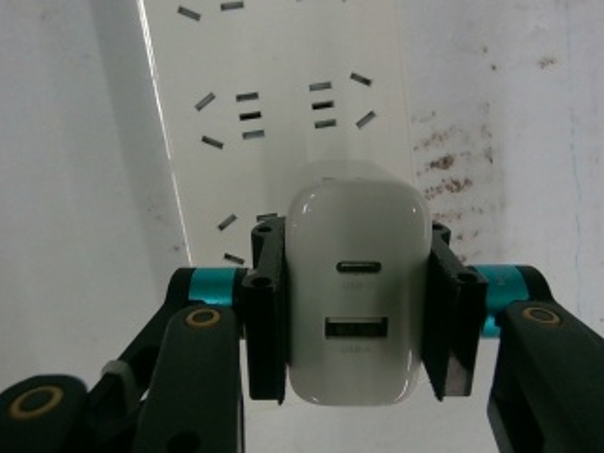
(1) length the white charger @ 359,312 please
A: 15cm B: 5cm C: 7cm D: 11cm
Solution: B: 5cm
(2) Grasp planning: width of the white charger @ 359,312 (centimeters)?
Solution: 3cm
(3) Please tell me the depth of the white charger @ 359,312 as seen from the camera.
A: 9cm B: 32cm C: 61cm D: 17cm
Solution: A: 9cm
